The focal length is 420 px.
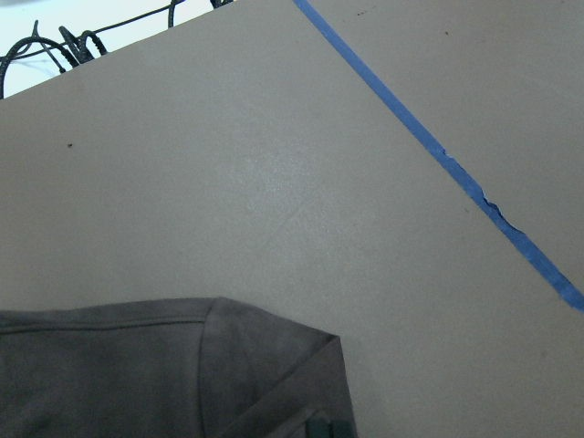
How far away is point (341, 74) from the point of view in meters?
0.322

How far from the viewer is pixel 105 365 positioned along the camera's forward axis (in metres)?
0.226

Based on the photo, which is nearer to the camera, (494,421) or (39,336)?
(494,421)

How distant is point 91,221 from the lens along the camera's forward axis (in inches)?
10.81

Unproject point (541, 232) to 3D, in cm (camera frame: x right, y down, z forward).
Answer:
(14.5, 0.8, 24.6)

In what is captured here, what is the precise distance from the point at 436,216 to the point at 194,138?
0.570 ft

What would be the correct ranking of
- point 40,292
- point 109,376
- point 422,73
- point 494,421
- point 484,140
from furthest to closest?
point 422,73, point 484,140, point 40,292, point 109,376, point 494,421

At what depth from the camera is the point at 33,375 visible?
0.748 feet

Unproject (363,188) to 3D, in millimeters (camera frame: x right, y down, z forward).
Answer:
(45, -19, 271)

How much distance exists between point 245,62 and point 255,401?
251 mm

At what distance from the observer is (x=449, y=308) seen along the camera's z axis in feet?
0.752

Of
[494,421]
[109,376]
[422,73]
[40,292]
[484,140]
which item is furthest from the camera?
[422,73]

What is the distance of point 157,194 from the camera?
0.921 feet

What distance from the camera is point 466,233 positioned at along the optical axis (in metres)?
0.250

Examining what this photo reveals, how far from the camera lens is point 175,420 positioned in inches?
8.26

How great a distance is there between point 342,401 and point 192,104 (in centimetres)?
23.1

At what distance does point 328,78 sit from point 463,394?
0.756 feet

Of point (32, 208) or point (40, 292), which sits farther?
point (32, 208)

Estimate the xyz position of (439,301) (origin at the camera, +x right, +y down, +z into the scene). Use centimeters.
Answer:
(8.0, 4.6, 23.1)

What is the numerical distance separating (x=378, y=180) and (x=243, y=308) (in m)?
0.118

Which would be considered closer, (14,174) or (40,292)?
(40,292)

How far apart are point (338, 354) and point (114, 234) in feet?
0.518

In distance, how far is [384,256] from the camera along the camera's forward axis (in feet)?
0.809
